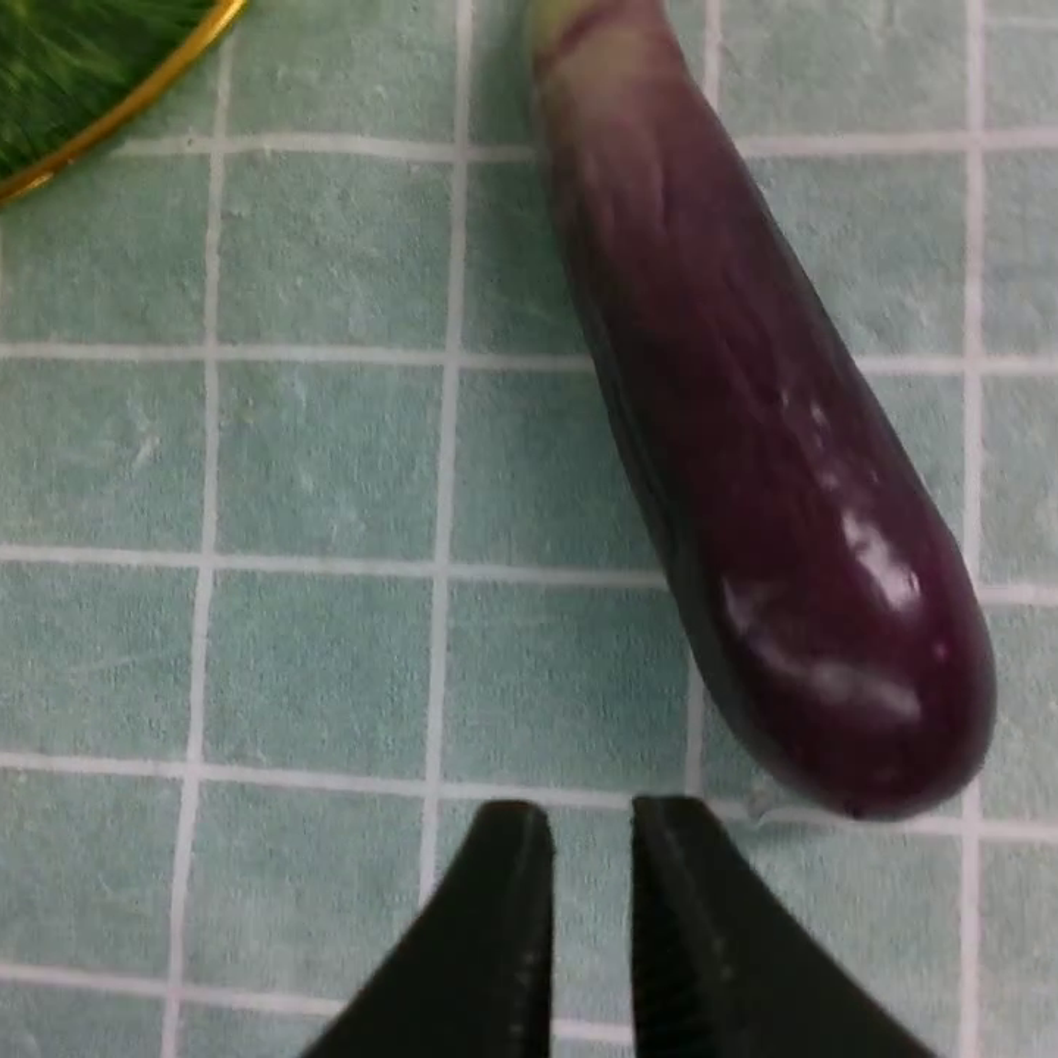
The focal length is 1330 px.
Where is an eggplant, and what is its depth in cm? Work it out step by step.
Pixel: (830, 614)
Endpoints: (617, 447), (853, 358)
Size in the image = sqrt((853 - 617)**2 + (447 - 358)**2) = 252 px
Real size ~ 4.0 cm
Depth = focal length * real size / size in the image = 1330 * 4.0 / 252 = 21.1 cm
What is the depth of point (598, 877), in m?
0.241
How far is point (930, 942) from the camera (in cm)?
23.1
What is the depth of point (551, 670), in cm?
24.6
